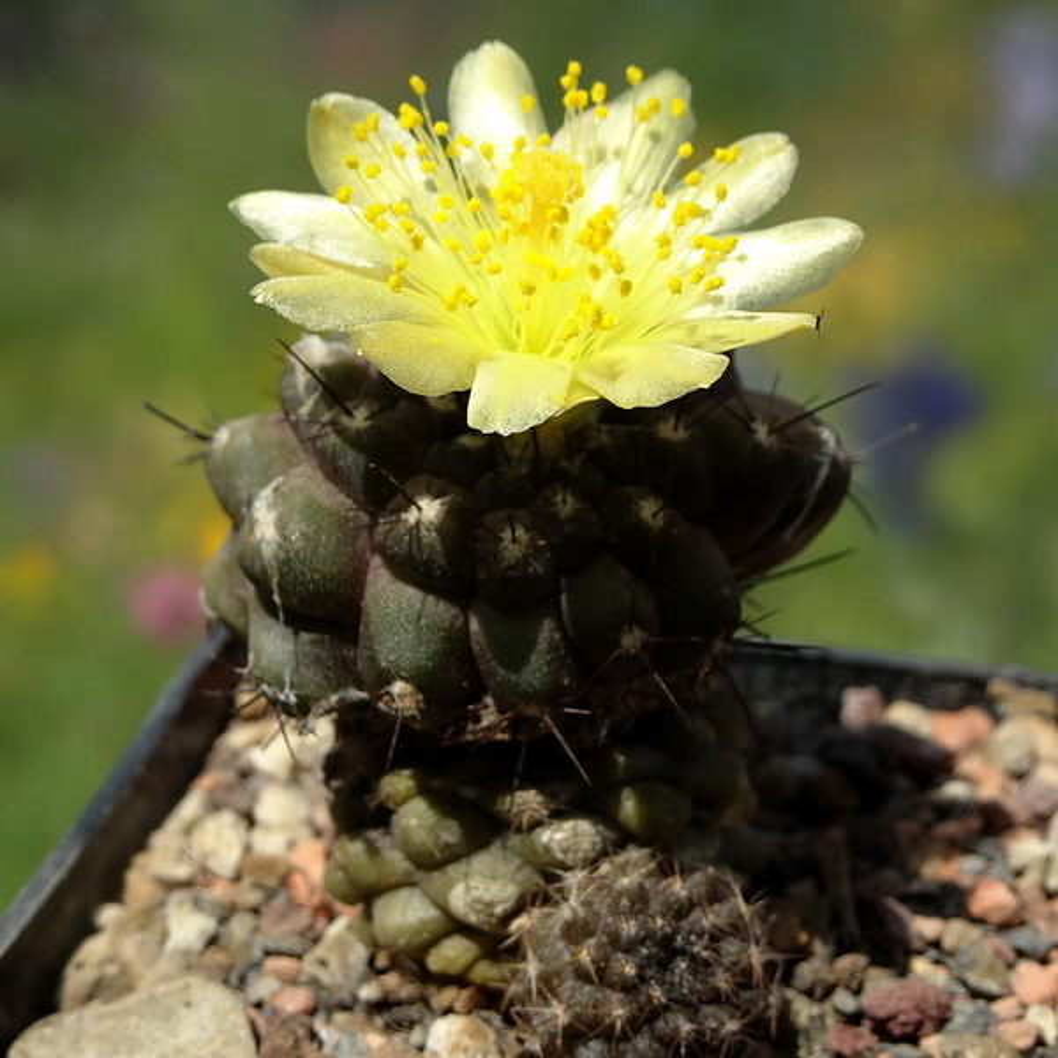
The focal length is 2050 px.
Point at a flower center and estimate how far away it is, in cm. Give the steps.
Position in the image: (542, 226)
Edges: (337, 194), (736, 244)
Span in the image = √((736 − 337)² + (244 − 194)²) = 402 px
Actual span ≈ 2.3 cm
Distance from the camera = focal length × actual span / span in the image = 2050 × 2.3 / 402 = 11.7 cm
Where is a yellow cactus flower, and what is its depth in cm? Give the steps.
Position in the image: (540, 244)
Edges: (233, 207), (847, 254)
Span in the image = √((847 − 233)² + (254 − 207)²) = 616 px
Actual span ≈ 3.5 cm
Distance from the camera = focal length × actual span / span in the image = 2050 × 3.5 / 616 = 11.6 cm
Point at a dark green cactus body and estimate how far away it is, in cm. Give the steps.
Position in the image: (506, 628)
Edges: (332, 887), (729, 379)
Span in the image = √((729 − 332)² + (887 − 379)²) = 645 px
Actual span ≈ 3.6 cm
Distance from the camera = focal length × actual span / span in the image = 2050 × 3.6 / 645 = 11.4 cm
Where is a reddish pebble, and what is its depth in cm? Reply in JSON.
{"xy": [907, 1009], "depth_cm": 12.2}
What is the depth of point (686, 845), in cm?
12.2
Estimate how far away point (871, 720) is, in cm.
15.3
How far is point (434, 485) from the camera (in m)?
0.114
